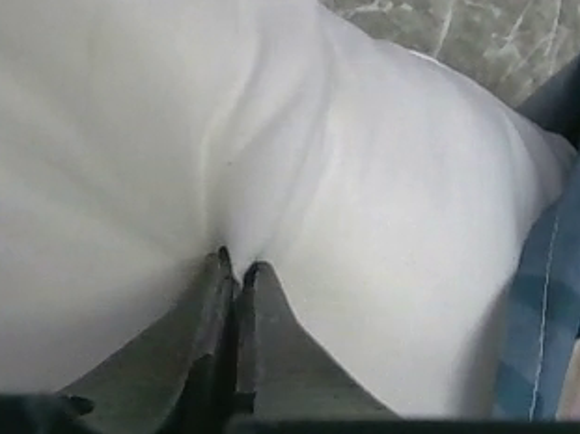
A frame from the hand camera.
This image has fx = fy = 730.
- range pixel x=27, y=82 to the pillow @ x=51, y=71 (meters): 0.006
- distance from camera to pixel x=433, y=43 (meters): 0.420
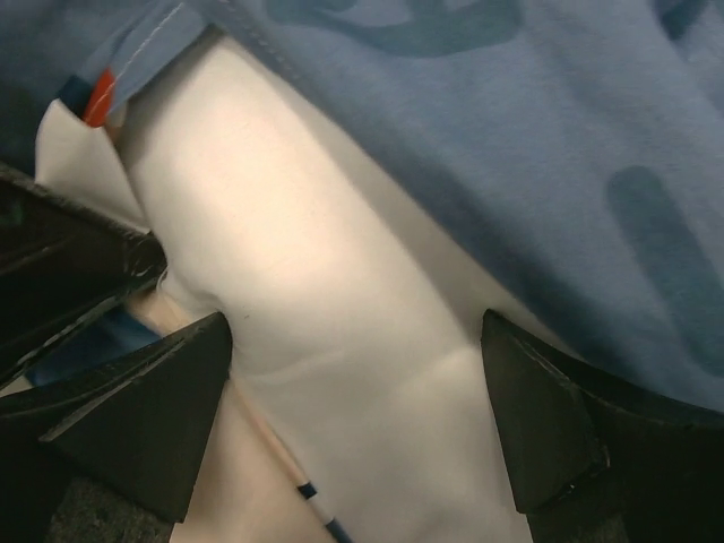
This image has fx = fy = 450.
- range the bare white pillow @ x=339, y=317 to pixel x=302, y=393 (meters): 0.029
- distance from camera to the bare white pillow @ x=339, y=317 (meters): 0.134
